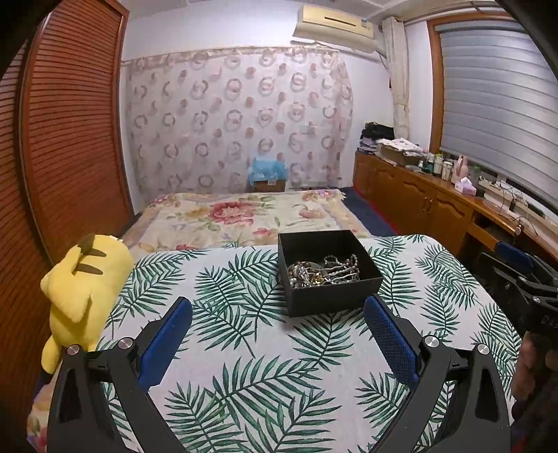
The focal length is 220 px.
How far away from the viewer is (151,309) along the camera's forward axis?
266mm

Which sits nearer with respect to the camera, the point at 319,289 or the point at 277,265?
the point at 319,289

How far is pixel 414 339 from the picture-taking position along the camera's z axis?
2.62 inches

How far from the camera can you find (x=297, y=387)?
18.8 cm

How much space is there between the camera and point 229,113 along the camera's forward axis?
175.6cm

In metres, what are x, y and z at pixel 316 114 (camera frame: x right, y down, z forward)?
(0.375, -1.232, 1.879)

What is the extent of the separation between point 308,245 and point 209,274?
174 mm

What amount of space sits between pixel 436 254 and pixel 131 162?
8.017ft

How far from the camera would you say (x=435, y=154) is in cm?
144.9

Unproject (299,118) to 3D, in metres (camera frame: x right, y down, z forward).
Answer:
(0.205, -1.176, 1.897)

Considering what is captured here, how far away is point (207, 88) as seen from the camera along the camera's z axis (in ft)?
5.187

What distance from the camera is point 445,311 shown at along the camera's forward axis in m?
0.256

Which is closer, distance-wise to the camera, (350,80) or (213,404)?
(213,404)

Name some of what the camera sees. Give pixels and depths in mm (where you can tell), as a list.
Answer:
- open black box (328, 296): 257 mm
- yellow plush toy (83, 279)
- flower-patterned bed (244, 216): 1175 mm

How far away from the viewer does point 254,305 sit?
289 mm

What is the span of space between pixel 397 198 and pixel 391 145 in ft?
1.513

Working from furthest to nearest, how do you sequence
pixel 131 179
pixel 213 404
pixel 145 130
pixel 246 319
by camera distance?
pixel 131 179, pixel 145 130, pixel 246 319, pixel 213 404

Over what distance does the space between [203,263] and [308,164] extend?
1.991 metres
